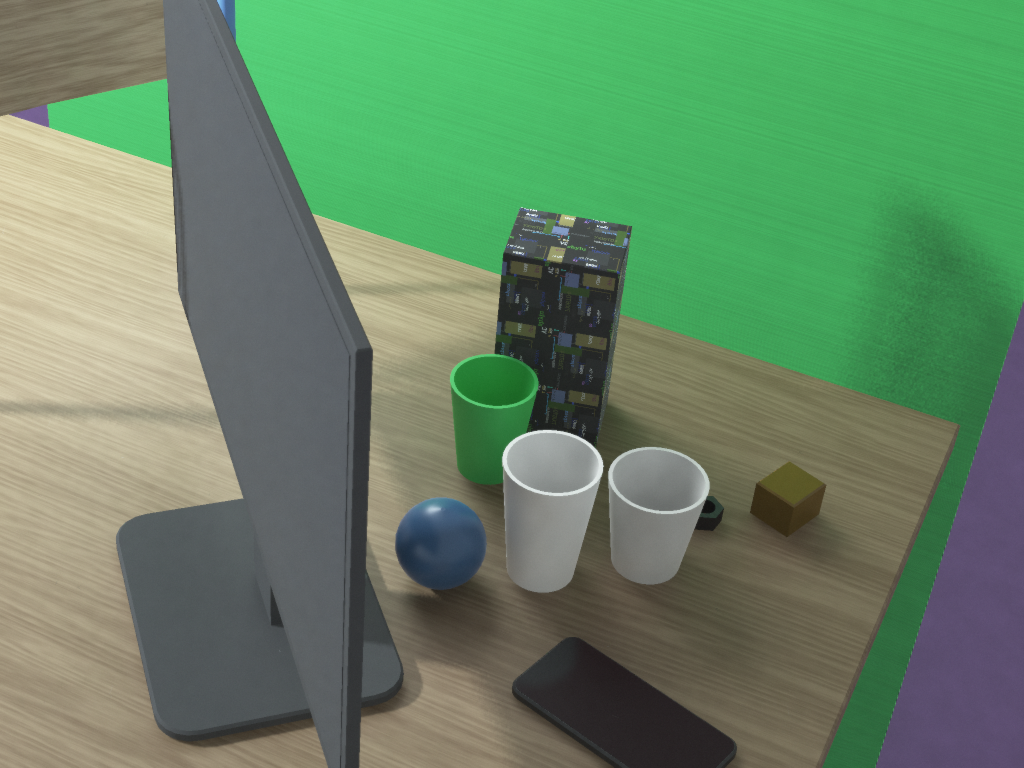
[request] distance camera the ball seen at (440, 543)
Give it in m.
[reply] Approximately 1.20 meters.
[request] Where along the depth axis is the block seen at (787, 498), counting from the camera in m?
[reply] Approximately 1.30 meters.
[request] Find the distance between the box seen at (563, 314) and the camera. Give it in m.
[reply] Approximately 1.31 meters.
